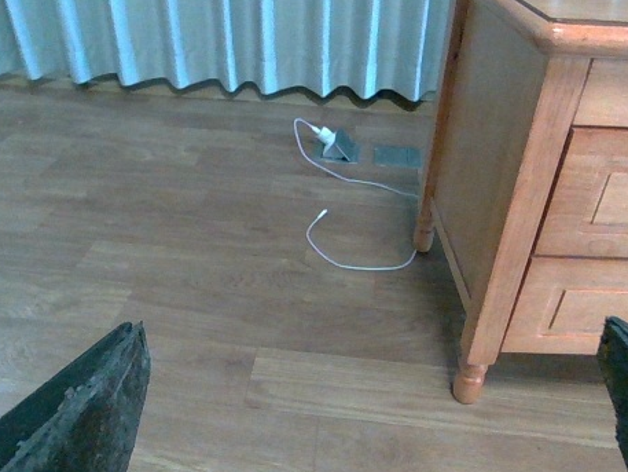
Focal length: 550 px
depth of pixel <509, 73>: 56.4 cm.
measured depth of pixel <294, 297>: 92.9 cm.
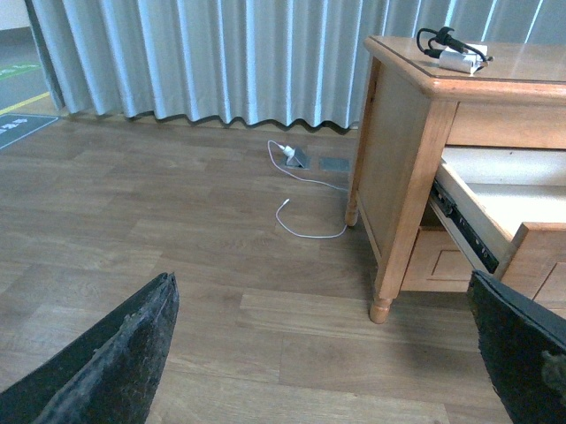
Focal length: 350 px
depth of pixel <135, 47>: 149.9 cm.
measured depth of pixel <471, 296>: 9.6 cm.
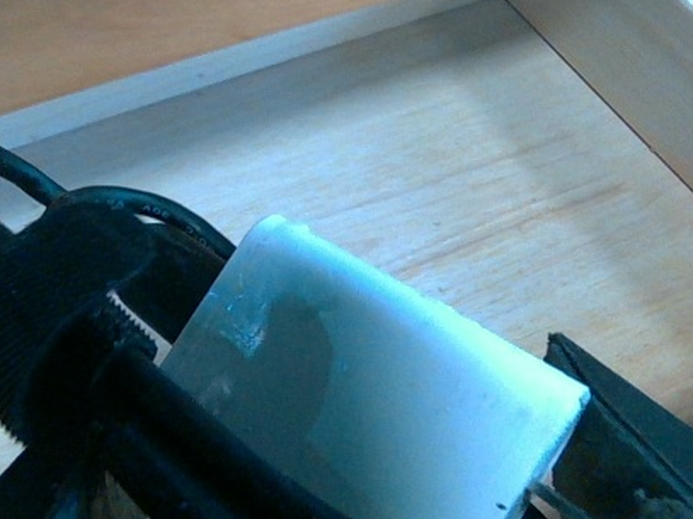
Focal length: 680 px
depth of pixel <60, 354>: 6.9 cm.
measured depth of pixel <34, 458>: 7.3 cm.
